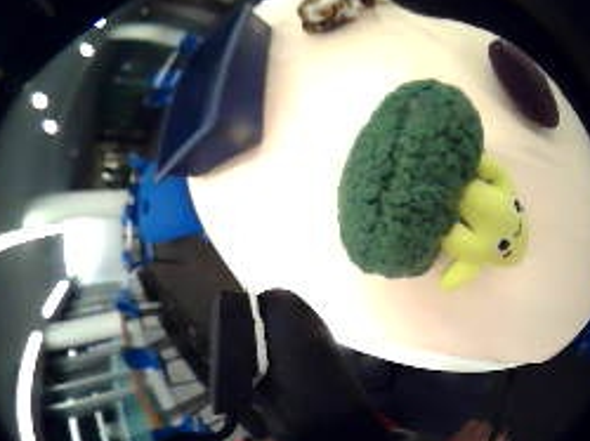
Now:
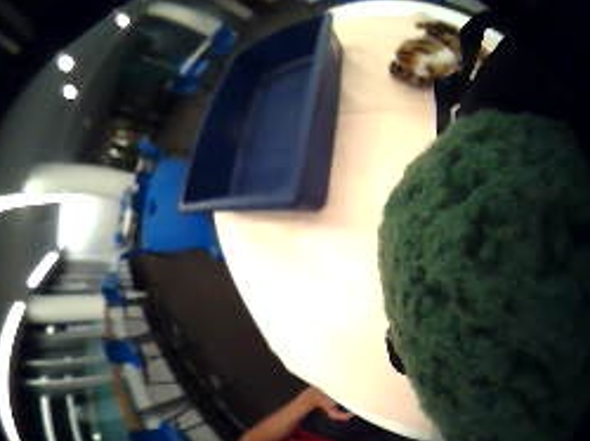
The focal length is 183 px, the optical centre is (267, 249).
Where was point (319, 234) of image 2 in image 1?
[262, 167]
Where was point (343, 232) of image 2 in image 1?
[279, 157]
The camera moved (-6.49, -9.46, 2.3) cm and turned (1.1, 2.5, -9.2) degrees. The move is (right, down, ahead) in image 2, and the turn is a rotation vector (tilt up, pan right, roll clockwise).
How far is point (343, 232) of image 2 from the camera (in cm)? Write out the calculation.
Match in image 1: (279, 157)
Lens distortion: too large to triangulate
Estimated depth ≈ 20.9 cm
